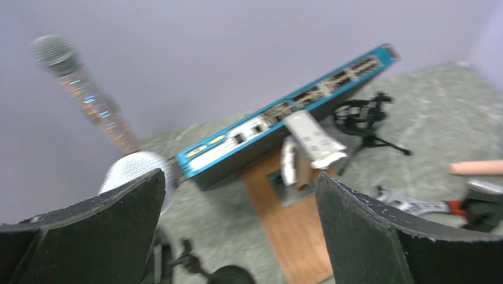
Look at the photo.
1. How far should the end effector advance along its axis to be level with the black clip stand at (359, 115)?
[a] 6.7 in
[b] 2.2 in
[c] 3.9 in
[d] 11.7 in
[d] 11.7 in
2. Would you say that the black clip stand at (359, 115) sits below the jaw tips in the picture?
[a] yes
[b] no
[b] no
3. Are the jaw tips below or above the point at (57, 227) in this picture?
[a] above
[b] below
[a] above
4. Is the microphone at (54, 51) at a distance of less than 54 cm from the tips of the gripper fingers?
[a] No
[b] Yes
[b] Yes
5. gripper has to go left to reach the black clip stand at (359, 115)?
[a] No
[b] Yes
[a] No
